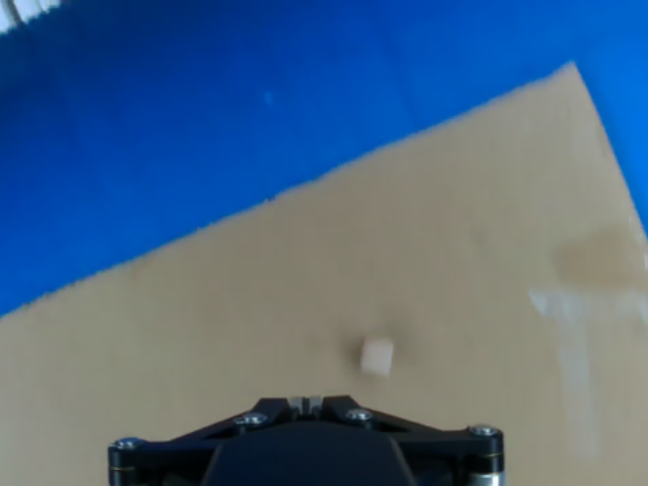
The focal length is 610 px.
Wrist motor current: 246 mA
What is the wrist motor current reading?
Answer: The wrist motor current is 246 mA.
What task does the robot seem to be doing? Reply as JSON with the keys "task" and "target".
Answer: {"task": "approaching an object, probably to pick it up", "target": "small pale block"}
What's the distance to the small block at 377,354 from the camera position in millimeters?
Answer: 431 mm.
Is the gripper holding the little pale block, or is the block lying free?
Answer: Lying free
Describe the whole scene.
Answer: A black gripper at the bottom of the view is over a tan, cardboard-like sheet with a small pale block on it. A bright blue surface fills the area beyond the sheet, and there are strips of clear tape on the sheet at the right.
